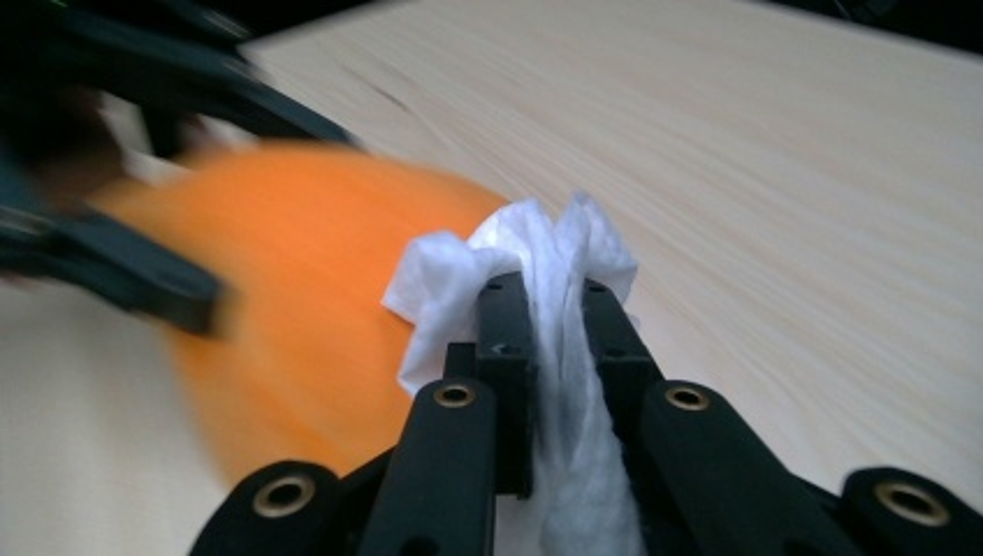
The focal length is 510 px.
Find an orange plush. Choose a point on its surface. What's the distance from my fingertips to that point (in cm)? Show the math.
Where the fingertips would meet: at (530, 307), depth ~ 11.2 cm
Orange plush: at (295, 216), depth ~ 11.3 cm
Ahead = object depth - fingertip depth = 11.3 - 11.2 = 0.1 cm
Right of the fingertips ~ -5.3 cm
Down from the fingertips ~ -2.0 cm
Total distance = sqrt(ahead**2 + right**2 + down**2) = sqrt(0.1**2 + (-5.3)**2 + (-2.0)**2) = 5.7 cm
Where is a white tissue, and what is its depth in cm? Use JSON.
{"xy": [578, 515], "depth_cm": 6.9}
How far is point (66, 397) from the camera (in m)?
0.22
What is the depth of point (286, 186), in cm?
12.0
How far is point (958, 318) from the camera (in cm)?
20.9
